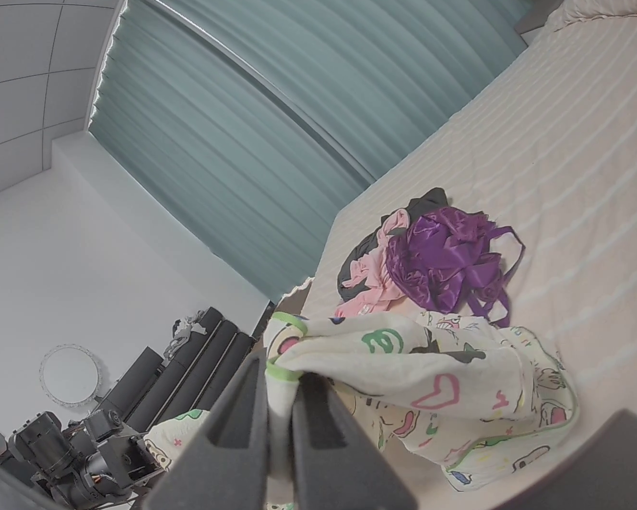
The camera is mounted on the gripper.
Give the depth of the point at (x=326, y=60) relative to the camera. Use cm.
Roughly 122.0cm.

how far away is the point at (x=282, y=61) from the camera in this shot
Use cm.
About 125.1cm from the camera.

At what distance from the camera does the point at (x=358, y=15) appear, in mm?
It's roughly 1035mm from the lens.

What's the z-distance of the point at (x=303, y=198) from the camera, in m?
About 1.818m.

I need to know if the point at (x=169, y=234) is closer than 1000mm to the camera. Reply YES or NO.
NO

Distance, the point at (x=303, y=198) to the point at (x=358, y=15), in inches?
Close to 49.9in.

